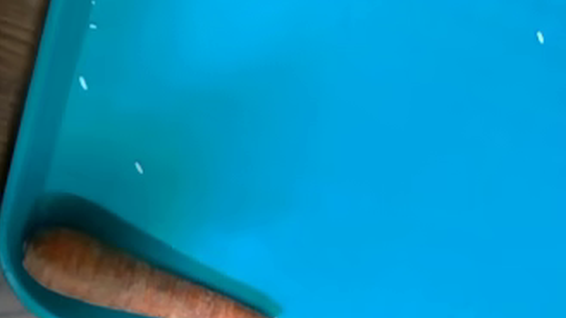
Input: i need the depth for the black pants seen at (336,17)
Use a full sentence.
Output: I don't see the black pants anywhere in the frame.
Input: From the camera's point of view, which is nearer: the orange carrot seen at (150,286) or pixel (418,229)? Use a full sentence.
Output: Weighing the orange carrot seen at (150,286) against pixel (418,229) for camera distance, the nearer is the orange carrot seen at (150,286).
